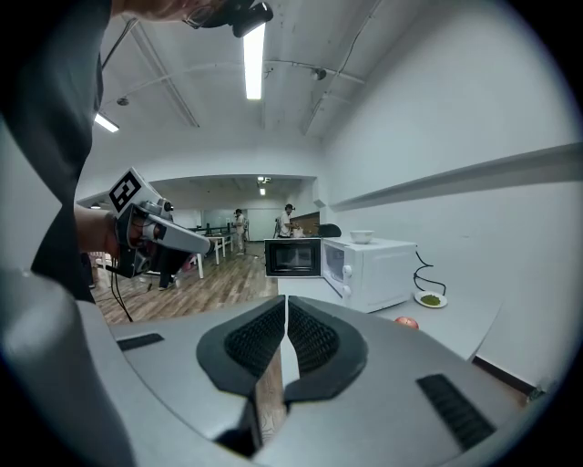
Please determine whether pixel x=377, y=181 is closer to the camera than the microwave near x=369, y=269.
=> Nope
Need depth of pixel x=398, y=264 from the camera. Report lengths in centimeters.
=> Around 42 centimeters
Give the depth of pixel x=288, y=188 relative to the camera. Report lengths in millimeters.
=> Around 5411 millimeters
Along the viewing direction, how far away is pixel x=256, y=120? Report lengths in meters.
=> Around 2.59 meters
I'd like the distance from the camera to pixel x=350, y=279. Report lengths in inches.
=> Around 17 inches
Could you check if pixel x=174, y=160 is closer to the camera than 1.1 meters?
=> Nope
